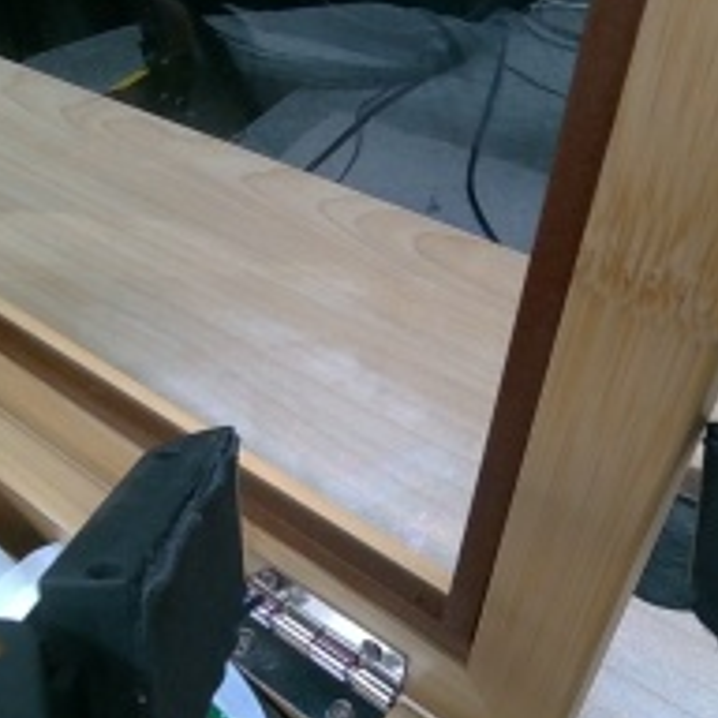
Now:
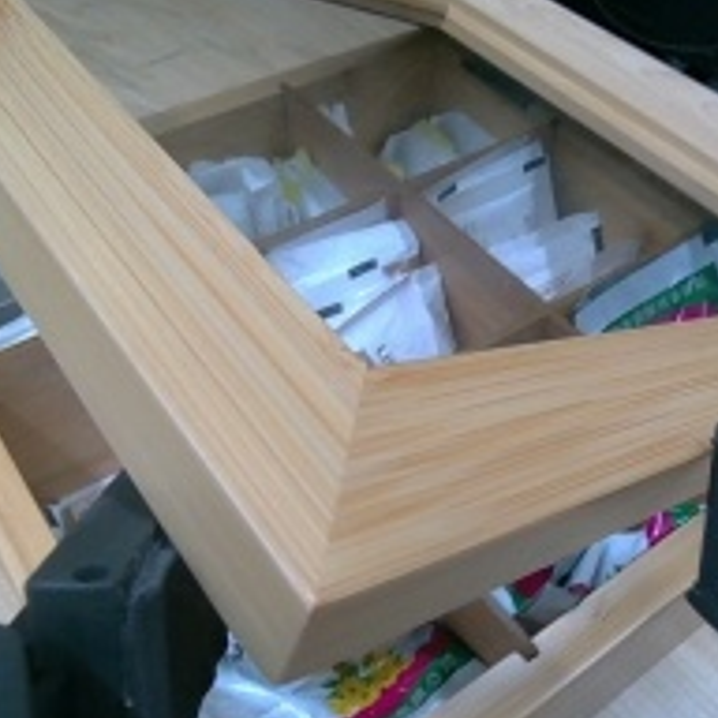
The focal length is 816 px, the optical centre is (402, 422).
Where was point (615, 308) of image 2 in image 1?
out of view
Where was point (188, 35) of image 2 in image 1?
out of view
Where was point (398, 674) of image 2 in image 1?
out of view
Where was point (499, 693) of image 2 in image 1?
out of view
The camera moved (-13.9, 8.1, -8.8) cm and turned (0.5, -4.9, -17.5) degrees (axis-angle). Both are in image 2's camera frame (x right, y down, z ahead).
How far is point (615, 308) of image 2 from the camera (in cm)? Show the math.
Same point in image 1: out of view, so can't triangulate
Estimated depth: about 23.4 cm
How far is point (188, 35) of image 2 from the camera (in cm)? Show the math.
Same point in image 1: out of view, so can't triangulate
Estimated depth: about 45.6 cm
